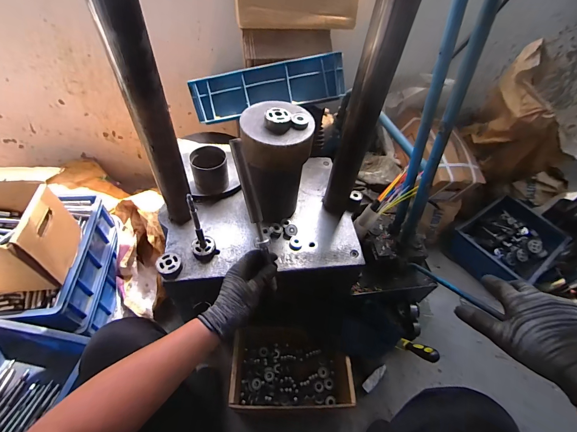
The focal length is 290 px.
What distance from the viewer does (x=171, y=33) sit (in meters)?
0.908

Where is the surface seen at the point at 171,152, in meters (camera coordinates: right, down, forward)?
(-0.227, -0.123, 0.559)

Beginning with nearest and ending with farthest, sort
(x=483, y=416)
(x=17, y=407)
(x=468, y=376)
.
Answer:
(x=483, y=416) < (x=17, y=407) < (x=468, y=376)

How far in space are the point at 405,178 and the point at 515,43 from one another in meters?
0.847

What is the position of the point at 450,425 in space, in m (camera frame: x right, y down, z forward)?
(0.274, 0.356, 0.490)

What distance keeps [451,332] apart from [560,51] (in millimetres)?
1164

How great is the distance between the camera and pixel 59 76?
0.934 m

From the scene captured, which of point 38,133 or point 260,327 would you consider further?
point 38,133

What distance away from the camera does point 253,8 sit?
70.2 cm

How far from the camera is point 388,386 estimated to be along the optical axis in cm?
88.1

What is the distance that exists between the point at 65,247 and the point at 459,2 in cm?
101.3

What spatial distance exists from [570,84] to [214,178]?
5.083 ft

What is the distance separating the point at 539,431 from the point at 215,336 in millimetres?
954

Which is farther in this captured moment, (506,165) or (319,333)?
(506,165)

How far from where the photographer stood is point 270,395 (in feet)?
2.682

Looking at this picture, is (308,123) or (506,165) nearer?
(308,123)

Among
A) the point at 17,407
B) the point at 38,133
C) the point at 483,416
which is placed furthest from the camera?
the point at 38,133

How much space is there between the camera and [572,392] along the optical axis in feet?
1.003

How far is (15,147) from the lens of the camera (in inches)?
42.73

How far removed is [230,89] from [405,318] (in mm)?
834

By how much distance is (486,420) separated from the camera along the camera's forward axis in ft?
1.550

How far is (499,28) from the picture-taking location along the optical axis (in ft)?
3.385

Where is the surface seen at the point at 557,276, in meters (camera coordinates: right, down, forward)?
(1.013, 0.229, 1.090)
